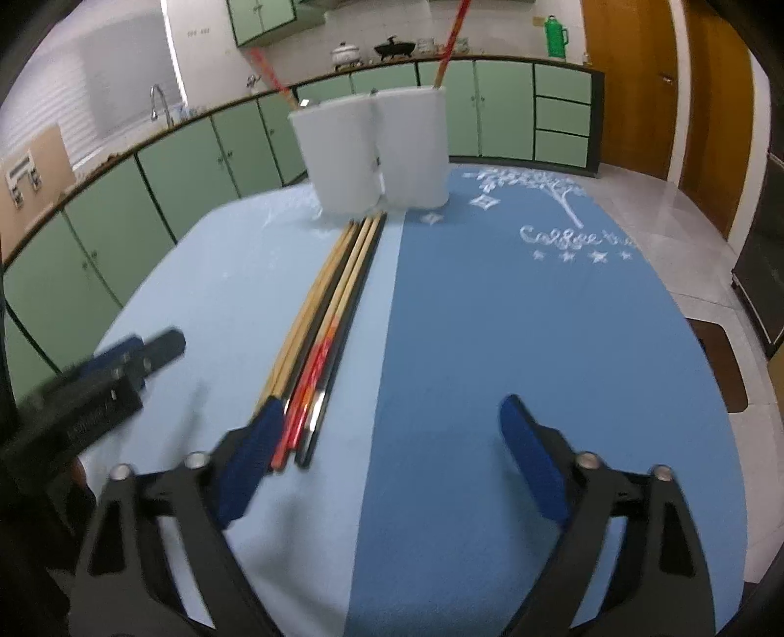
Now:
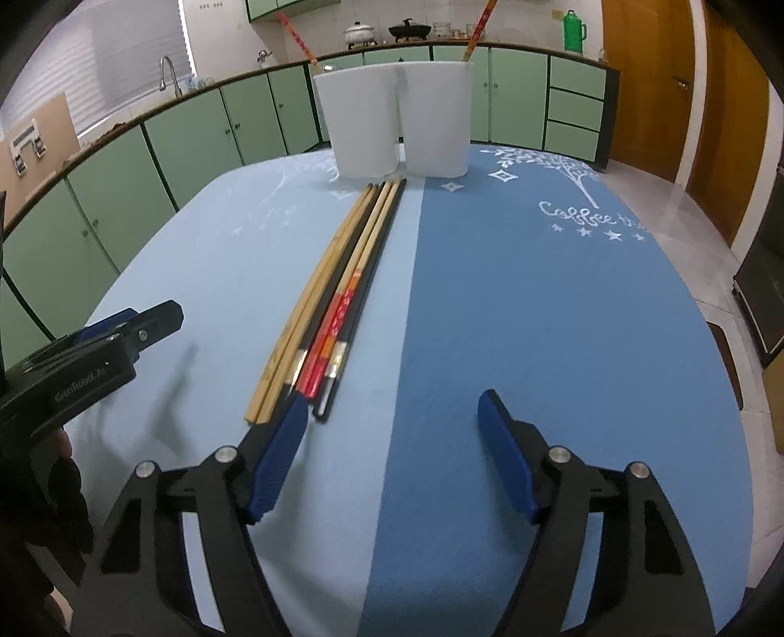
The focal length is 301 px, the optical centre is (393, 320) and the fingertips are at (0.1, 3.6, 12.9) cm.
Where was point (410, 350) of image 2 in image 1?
[386, 395]
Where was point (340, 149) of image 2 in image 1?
[320, 187]
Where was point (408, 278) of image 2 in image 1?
[385, 321]
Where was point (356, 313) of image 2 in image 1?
[335, 360]
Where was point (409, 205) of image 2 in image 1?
[389, 242]
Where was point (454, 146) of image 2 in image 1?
[432, 175]
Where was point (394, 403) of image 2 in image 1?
[369, 451]
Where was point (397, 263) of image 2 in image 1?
[375, 305]
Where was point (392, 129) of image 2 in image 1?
[370, 163]
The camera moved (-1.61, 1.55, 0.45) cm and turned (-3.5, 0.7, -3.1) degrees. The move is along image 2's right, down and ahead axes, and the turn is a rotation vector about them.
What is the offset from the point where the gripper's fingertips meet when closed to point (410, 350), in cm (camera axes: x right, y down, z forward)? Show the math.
Same point in image 1: (386, 395)
Lens distortion: small
Corrected for the turn = (386, 395) rotated by (3.5, -0.7, 3.1) degrees = (379, 375)
Shift in x = 379 - 410 = -31 px
Pixels from centre = 379 - 393 = -14 px
Depth = (focal length * move right - pixels from centre * move ahead) / shift = (301 * (-1.61) - (-14) * 0.45) / (-31) = (-484.61 - (-6.3)) / (-31) = -478.31 / (-31) = 15.4 cm
Right of the camera = (x - centre x) * depth / focal length = (410 - 393) * 15.4 / 301 = 0.9 cm
Down from the camera = (y - centre y) * depth / focal length = (350 - 320) * 15.4 / 301 = 1.5 cm
Offset = (right, down, depth) - fingertips = (0.9, 1.5, 15.4) - (0.1, 3.6, 12.9) = (0.8, -2.1, 2.5) cm
Would closing now pinch that exact spot? no
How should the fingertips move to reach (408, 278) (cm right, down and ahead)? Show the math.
Same point in image 1: (385, 321)
Lens distortion: small
Corrected for the turn = (385, 321) rotated by (3.5, -0.7, 3.1) degrees = (382, 302)
Shift in x = 382 - 408 = -26 px
Pixels from centre = 382 - 393 = -11 px
Depth = (focal length * move right - pixels from centre * move ahead) / shift = (301 * (-1.61) - (-11) * 0.45) / (-26) = (-484.61 - (-4.95)) / (-26) = -479.66 / (-26) = 18.4 cm
Right of the camera = (x - centre x) * depth / focal length = (408 - 393) * 18.4 / 301 = 0.9 cm
Down from the camera = (y - centre y) * depth / focal length = (278 - 320) * 18.4 / 301 = -2.6 cm
Offset = (right, down, depth) - fingertips = (0.9, -2.6, 18.4) - (0.1, 3.6, 12.9) = (0.8, -6.2, 5.5) cm
Would closing now pinch that exact spot? no
